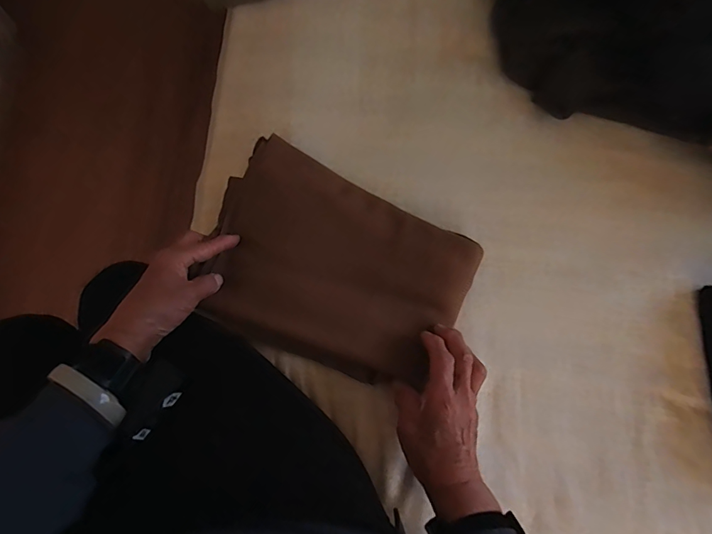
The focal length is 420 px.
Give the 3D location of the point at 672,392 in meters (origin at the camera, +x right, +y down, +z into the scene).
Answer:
(0.383, 0.153, 0.551)

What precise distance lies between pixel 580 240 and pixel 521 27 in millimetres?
288

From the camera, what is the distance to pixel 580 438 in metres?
0.53

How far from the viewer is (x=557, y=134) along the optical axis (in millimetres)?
572

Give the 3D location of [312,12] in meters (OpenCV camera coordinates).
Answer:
(-0.059, -0.335, 0.556)

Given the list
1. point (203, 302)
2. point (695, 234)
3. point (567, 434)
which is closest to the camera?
point (203, 302)

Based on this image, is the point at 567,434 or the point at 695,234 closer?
the point at 567,434

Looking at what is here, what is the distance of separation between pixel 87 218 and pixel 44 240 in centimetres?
11.1

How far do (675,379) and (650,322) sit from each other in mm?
75

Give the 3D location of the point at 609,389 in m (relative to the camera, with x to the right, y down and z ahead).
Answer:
(0.307, 0.150, 0.545)

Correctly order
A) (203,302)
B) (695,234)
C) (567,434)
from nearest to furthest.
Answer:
(203,302)
(567,434)
(695,234)

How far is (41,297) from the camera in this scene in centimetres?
100.3

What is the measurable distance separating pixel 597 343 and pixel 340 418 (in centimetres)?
32.8

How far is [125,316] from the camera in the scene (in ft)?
1.30

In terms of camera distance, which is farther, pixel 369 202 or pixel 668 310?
pixel 668 310

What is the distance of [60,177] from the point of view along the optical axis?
0.99 m

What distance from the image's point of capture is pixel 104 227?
3.523 ft

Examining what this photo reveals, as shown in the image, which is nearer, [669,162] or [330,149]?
[330,149]

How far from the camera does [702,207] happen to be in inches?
23.35

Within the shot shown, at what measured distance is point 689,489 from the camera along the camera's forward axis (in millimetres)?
526

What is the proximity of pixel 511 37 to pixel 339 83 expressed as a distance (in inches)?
9.39

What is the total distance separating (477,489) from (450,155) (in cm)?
38.4

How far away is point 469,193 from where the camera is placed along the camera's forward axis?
1.815 ft
